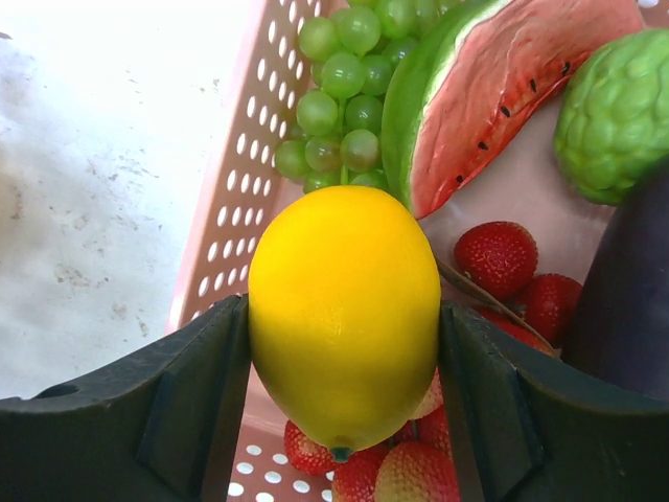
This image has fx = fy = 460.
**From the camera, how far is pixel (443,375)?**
13.2 cm.

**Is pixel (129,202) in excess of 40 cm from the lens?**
No.

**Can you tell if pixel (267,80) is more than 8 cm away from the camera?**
Yes.

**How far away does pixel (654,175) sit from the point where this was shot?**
15.0 cm.

